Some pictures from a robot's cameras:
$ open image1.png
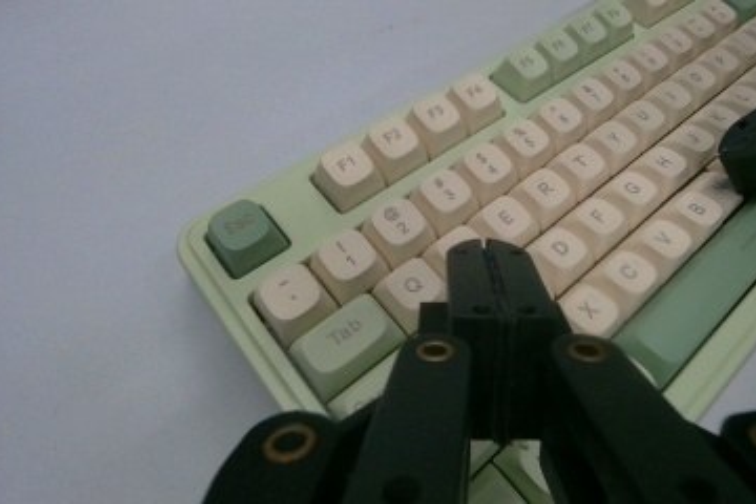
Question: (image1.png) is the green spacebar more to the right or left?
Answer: right

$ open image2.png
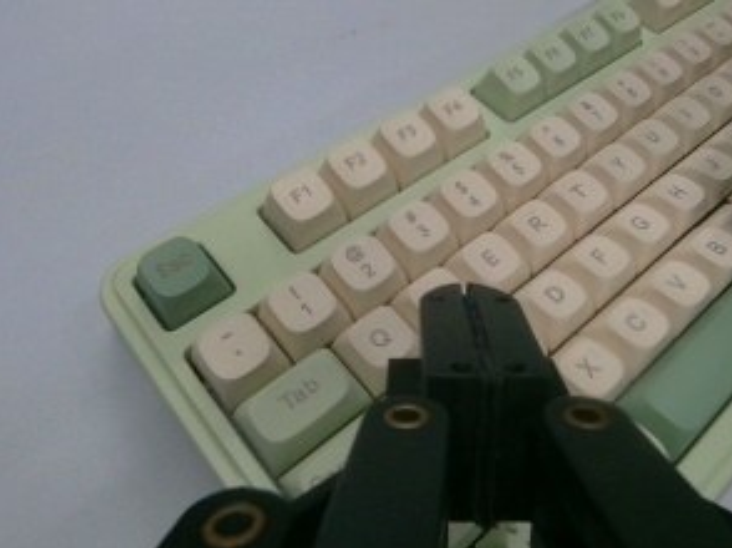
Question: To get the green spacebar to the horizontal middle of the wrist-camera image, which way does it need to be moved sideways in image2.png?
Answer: left

